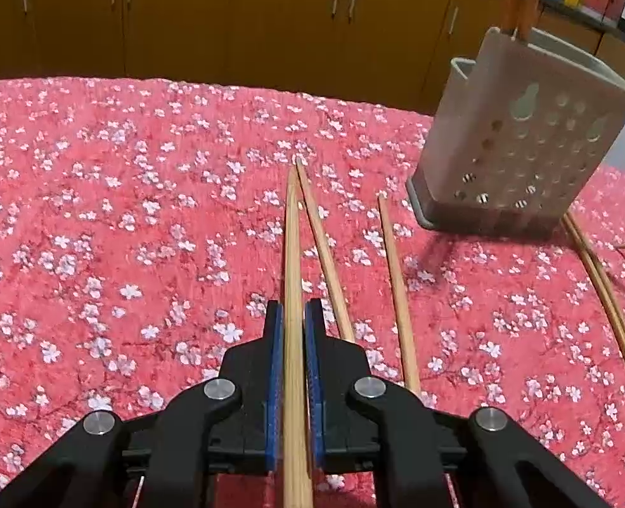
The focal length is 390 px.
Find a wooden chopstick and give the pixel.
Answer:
(293, 284)

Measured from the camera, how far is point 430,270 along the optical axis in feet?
0.790

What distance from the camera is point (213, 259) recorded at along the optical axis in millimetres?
217

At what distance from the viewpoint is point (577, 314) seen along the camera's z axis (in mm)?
236

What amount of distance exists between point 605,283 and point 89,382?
14.27 inches

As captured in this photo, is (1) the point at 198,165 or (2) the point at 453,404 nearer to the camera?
(2) the point at 453,404

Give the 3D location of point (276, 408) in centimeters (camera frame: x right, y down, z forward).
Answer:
(-0.7, 3.3, 7.9)

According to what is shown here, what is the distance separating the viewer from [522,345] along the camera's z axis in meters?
0.211

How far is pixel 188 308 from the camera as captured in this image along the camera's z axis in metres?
0.193

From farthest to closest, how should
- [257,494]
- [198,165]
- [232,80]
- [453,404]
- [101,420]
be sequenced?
[232,80] → [198,165] → [453,404] → [257,494] → [101,420]

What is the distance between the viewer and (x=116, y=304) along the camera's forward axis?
18.4 cm

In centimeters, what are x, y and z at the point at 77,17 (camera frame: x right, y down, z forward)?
(-83.0, -81.4, 100.4)

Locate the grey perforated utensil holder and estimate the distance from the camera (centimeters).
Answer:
(518, 141), 21.2 centimeters

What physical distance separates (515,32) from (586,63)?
11.9 centimetres

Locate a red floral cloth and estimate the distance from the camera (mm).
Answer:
[42,246], 194 mm

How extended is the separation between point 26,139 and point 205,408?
12.05 inches

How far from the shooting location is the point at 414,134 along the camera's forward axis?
0.348 metres

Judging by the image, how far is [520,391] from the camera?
191mm

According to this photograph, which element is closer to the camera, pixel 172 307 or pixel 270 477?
pixel 270 477

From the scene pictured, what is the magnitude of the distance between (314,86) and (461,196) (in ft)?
4.123
